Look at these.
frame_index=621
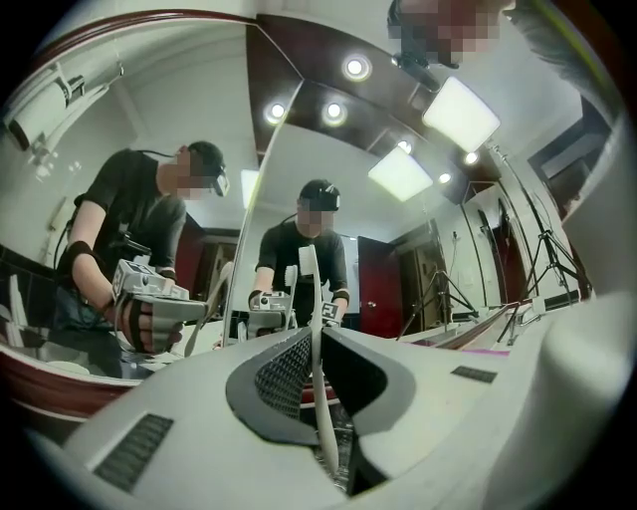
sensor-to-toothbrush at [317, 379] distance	0.10 meters
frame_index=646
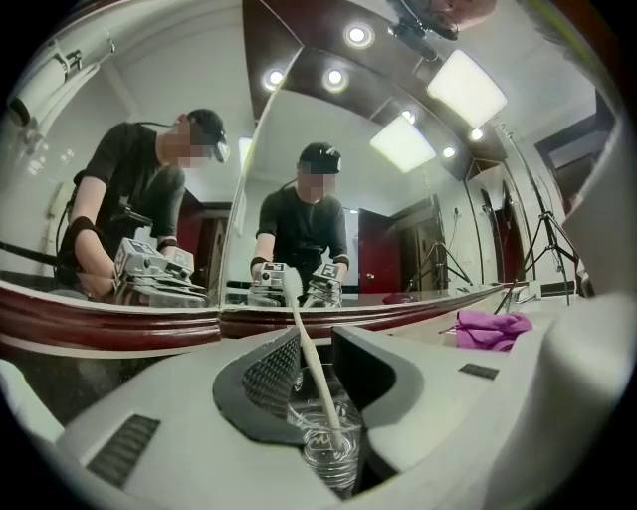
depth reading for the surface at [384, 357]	0.06 meters
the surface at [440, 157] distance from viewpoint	0.95 meters
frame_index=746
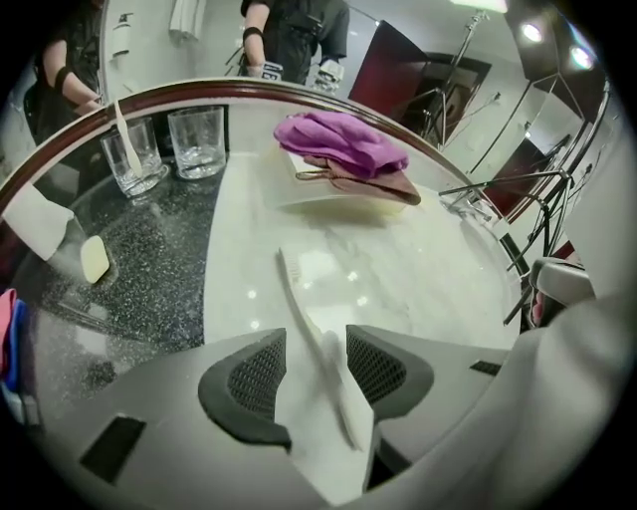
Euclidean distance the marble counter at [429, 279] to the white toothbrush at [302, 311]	0.19 meters
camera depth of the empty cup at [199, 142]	0.14 meters
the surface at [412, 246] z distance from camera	0.22 meters
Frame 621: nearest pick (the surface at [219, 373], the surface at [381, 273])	the surface at [219, 373]
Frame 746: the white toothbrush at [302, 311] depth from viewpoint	0.12 meters
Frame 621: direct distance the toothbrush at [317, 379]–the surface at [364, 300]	1.77 meters
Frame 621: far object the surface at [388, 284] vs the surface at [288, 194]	the surface at [388, 284]
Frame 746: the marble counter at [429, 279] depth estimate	0.19 meters
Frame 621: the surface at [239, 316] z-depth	1.34 meters
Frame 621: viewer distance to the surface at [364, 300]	1.69 meters
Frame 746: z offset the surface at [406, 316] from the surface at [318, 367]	0.05 meters
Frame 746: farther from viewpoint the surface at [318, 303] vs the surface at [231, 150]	the surface at [231, 150]
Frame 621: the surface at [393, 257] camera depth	2.09 meters
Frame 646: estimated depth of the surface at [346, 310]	0.19 meters
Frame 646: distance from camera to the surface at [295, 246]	0.83 meters
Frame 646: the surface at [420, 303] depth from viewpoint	0.24 meters
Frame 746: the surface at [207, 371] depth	0.04 meters
